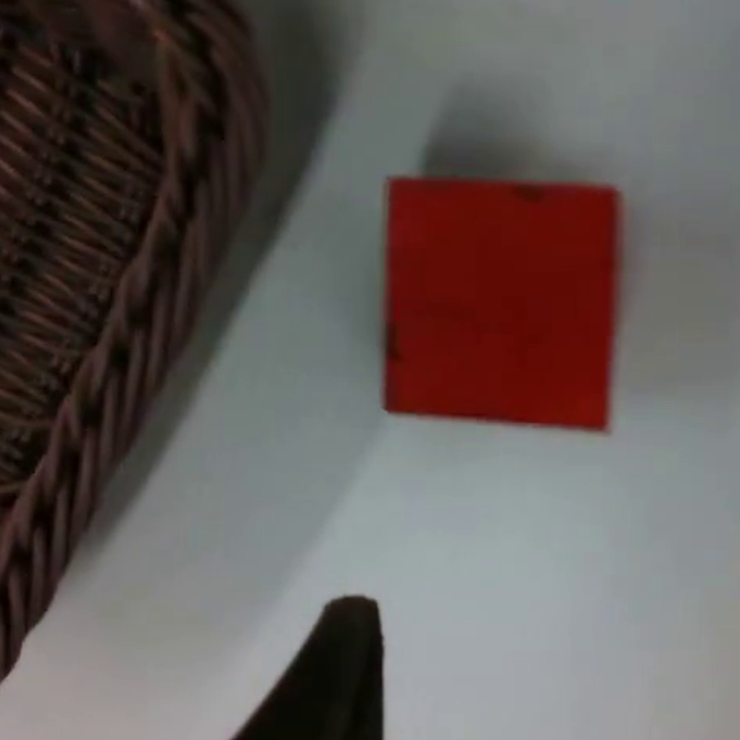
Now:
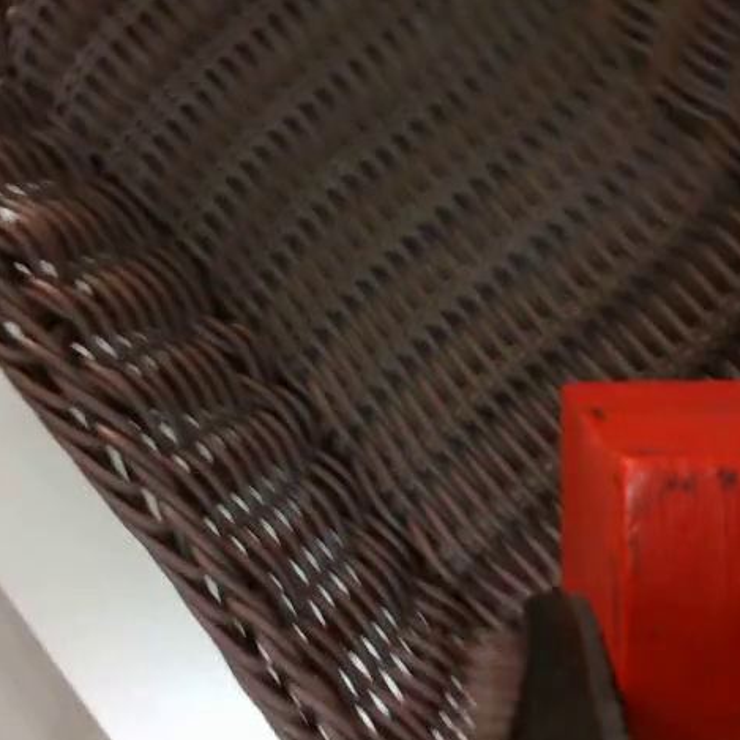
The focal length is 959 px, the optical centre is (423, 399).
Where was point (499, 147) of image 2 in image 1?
out of view
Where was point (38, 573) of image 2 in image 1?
out of view
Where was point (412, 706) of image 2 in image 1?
out of view
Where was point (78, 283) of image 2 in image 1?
out of view
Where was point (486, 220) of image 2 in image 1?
out of view
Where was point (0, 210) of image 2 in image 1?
out of view
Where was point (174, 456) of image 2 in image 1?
out of view
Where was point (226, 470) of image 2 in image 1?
out of view
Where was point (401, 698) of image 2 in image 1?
out of view
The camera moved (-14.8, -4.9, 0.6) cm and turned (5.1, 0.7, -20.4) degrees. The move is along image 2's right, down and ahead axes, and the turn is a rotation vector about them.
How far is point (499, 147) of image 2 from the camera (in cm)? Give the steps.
Match in image 1: out of view, so can't triangulate
Depth ≈ 24.8 cm
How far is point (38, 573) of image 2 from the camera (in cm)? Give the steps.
Match in image 1: out of view, so can't triangulate
Depth ≈ 27.1 cm
